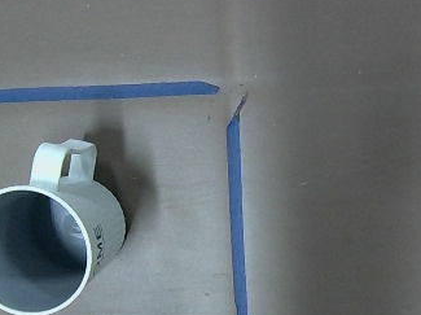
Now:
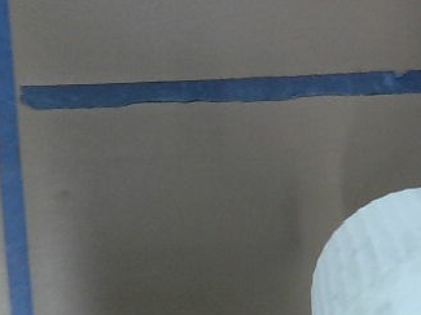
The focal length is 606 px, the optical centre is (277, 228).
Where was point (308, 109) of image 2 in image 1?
out of view
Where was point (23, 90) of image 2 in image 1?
out of view
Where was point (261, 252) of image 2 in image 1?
out of view
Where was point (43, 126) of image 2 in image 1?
out of view
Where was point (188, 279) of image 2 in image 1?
out of view
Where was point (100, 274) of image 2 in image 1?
out of view
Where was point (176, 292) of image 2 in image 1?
out of view
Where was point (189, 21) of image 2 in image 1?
out of view
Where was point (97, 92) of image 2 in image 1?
out of view
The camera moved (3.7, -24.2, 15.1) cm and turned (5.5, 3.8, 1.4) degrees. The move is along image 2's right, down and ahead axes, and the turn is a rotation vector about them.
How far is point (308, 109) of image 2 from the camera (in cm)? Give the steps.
Same point in image 1: out of view, so can't triangulate
Estimated depth ≈ 27.1 cm
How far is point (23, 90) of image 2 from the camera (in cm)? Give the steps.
Same point in image 1: out of view, so can't triangulate
Estimated depth ≈ 26.2 cm
